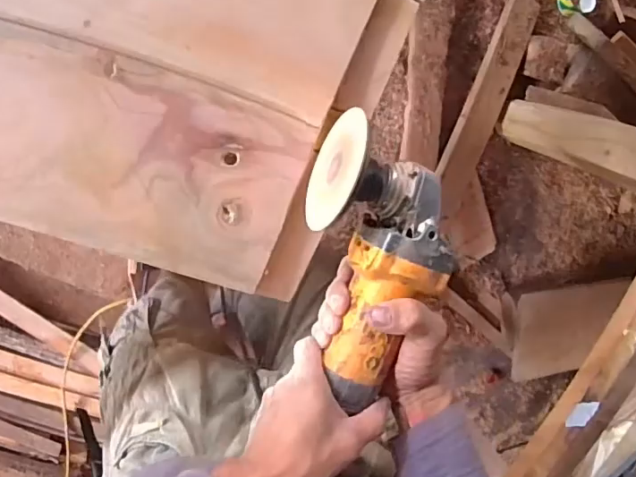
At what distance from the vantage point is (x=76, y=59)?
1.185 feet

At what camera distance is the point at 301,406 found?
0.401 m

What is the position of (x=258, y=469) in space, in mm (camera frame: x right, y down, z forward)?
(-43, 175, 390)

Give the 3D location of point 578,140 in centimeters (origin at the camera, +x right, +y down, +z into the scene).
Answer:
(58.0, -22.3, 110.9)

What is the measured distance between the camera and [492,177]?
1.439 m

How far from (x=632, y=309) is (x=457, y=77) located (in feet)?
2.608

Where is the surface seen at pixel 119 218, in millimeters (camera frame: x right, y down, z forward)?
(-154, -18, 411)

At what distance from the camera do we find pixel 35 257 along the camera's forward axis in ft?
3.563

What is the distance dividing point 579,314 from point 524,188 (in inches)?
22.85

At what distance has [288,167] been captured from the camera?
44.0cm

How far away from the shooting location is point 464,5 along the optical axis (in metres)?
1.273

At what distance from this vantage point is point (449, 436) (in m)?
0.431

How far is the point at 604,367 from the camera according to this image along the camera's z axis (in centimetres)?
77.8

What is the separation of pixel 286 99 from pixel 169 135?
0.308 feet

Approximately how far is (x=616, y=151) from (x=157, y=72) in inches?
38.58

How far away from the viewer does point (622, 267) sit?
1.818 meters
